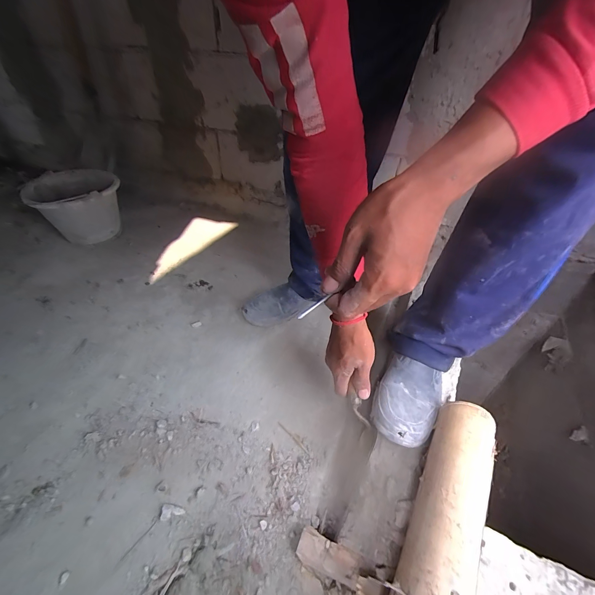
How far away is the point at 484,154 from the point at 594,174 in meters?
0.128

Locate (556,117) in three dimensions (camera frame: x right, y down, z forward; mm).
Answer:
(184, -128, 212)

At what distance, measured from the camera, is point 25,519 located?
40.3 centimetres

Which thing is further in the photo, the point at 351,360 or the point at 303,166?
the point at 351,360

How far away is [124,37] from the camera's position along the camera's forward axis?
880 mm

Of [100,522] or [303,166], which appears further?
[100,522]

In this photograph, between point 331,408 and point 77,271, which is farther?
point 77,271

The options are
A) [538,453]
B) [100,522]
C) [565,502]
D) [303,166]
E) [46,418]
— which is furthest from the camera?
[538,453]

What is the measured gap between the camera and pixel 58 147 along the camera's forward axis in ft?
3.387

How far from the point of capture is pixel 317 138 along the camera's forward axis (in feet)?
1.027

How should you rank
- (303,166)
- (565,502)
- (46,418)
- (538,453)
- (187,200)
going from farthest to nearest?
(187,200) → (538,453) → (565,502) → (46,418) → (303,166)

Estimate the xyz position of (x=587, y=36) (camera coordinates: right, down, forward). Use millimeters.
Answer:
(185, -166, 191)

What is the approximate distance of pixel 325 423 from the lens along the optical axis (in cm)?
53.0

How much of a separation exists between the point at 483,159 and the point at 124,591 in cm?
58.9

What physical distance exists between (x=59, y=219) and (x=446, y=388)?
3.400 ft

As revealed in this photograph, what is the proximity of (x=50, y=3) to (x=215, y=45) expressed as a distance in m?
0.653

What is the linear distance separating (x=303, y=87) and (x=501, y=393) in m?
1.172

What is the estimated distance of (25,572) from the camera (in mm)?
364

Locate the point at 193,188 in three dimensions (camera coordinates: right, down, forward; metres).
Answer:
(-0.372, -0.390, 1.070)

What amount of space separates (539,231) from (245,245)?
783 millimetres

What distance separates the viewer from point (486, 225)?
0.363 metres

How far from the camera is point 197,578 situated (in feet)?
1.210

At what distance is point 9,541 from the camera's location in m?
0.385
